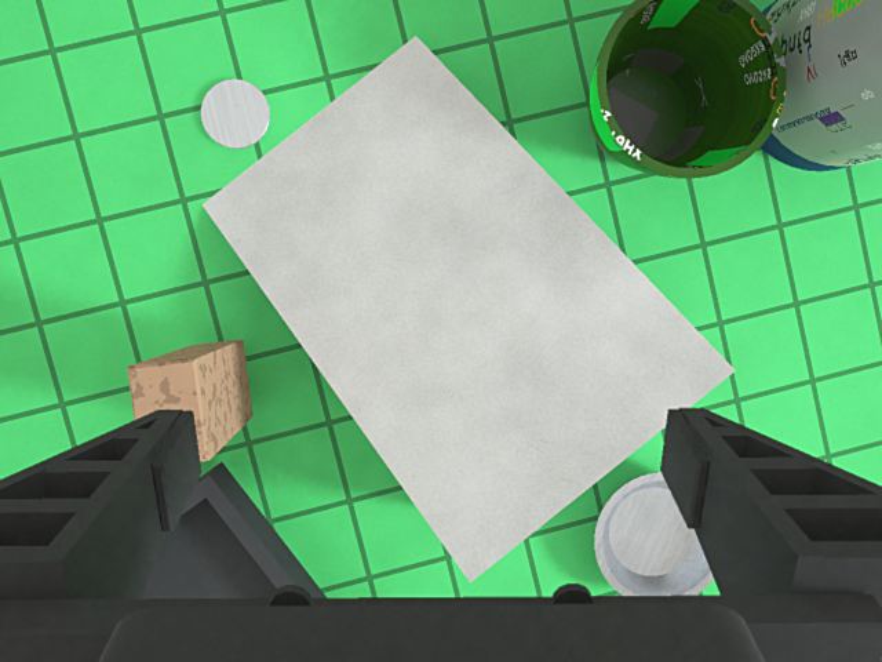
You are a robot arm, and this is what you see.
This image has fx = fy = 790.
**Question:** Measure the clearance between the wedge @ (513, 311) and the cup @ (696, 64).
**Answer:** ~2 cm

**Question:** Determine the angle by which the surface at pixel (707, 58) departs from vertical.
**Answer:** ~13°

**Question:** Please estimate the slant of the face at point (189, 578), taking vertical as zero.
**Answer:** ~90°

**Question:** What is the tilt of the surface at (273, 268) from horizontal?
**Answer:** ~26°

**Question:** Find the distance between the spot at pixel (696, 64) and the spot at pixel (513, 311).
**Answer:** ~12 cm

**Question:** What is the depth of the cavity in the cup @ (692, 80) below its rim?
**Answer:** ~5 cm

